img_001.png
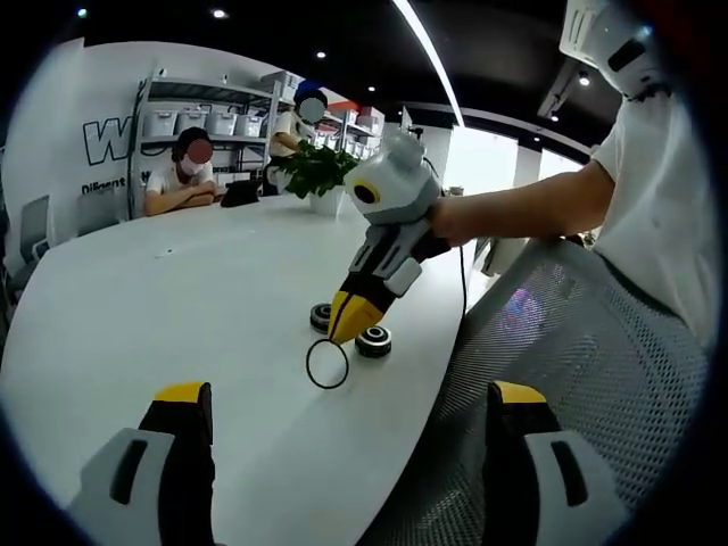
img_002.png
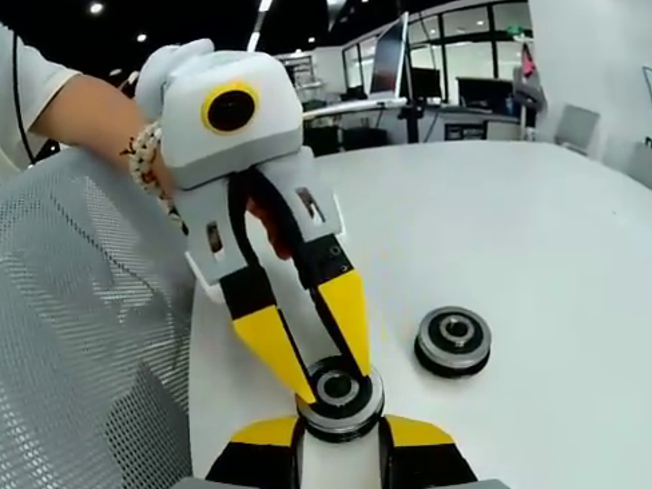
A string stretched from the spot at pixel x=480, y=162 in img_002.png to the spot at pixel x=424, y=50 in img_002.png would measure 4233 mm.
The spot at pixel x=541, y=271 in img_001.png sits 243 mm from the camera.
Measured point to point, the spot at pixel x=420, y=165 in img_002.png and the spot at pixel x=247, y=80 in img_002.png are 435 mm apart.
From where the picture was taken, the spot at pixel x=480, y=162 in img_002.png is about 498 mm away.
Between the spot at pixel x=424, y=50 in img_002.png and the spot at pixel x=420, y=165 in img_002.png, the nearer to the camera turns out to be the spot at pixel x=420, y=165 in img_002.png.
